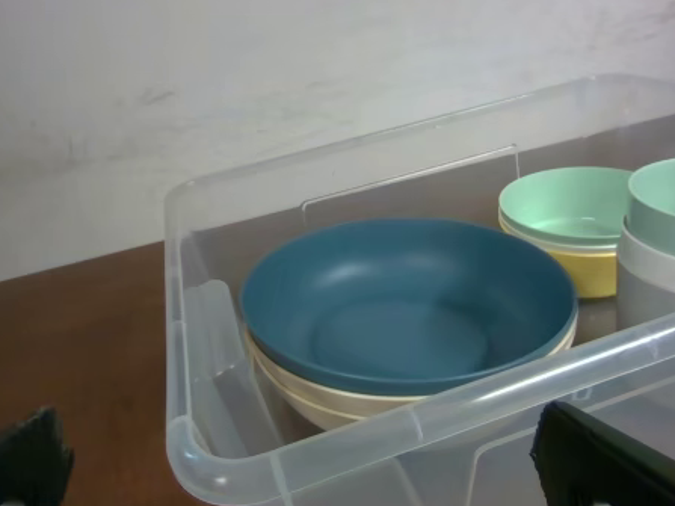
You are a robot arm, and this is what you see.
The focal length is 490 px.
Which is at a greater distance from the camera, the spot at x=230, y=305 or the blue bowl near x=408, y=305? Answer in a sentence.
From the camera's viewpoint, the farther of the spot at x=230, y=305 and the blue bowl near x=408, y=305 is the blue bowl near x=408, y=305.
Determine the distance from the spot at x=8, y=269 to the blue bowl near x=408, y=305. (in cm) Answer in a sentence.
The straight-line distance between the spot at x=8, y=269 and the blue bowl near x=408, y=305 is 50.4 cm.
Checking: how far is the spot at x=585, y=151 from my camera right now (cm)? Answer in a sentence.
Seen from the camera, the spot at x=585, y=151 lies at a depth of 45.1 cm.
